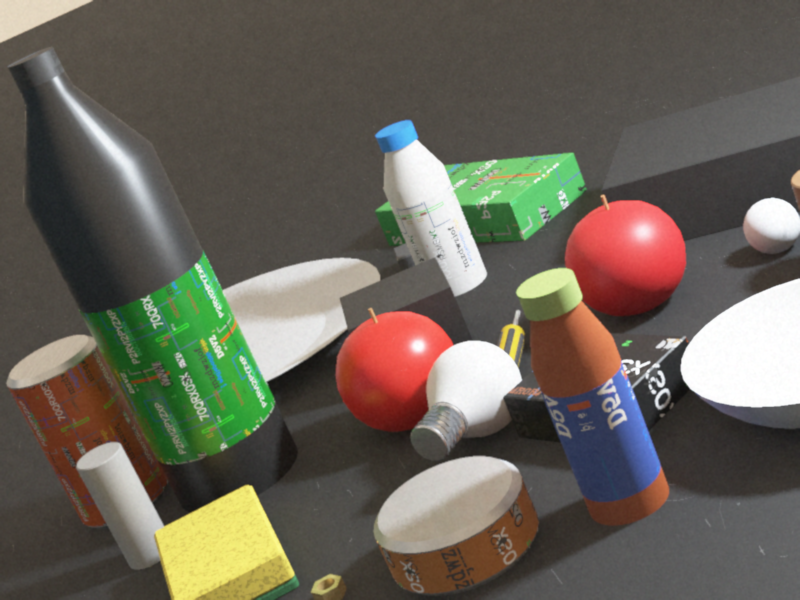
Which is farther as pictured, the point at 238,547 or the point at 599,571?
the point at 238,547

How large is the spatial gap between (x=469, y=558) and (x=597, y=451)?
8.5 cm

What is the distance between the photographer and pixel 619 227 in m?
0.915

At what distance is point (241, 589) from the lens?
0.788 meters

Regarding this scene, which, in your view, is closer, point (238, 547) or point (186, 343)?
point (238, 547)

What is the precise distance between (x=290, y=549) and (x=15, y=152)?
1.969 m

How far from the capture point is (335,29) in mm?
2499

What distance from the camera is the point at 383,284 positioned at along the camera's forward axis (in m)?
1.035

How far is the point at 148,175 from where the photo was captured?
0.868m

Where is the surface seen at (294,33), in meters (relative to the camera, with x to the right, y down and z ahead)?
(-0.198, -0.500, 2.640)

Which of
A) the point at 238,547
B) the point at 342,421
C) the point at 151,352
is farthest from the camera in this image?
the point at 342,421

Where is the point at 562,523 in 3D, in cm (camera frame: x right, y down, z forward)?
(8.7, 11.9, 75.2)

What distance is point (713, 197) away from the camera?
3.319ft

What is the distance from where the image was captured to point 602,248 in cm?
91.4

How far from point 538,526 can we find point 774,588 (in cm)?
15.0

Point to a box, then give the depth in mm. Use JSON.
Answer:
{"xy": [505, 196], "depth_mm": 1165}

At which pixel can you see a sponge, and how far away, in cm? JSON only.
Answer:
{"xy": [225, 553], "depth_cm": 81.2}

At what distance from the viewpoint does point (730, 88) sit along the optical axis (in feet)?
4.320

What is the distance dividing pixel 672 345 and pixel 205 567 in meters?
0.299
